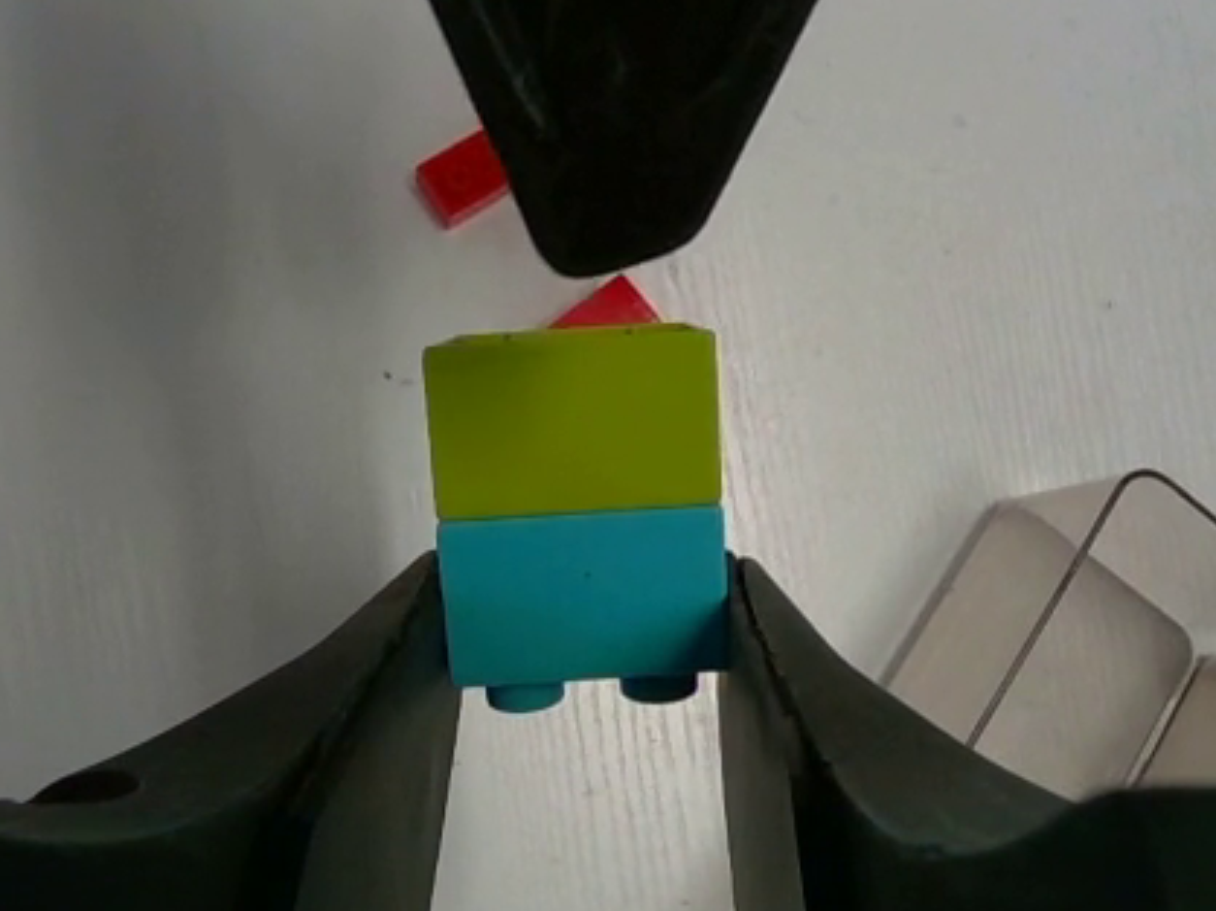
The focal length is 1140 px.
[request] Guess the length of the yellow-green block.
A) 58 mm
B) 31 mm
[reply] B
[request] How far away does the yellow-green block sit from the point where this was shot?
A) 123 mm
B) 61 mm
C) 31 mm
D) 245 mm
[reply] A
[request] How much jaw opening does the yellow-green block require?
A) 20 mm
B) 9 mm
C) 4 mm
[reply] A
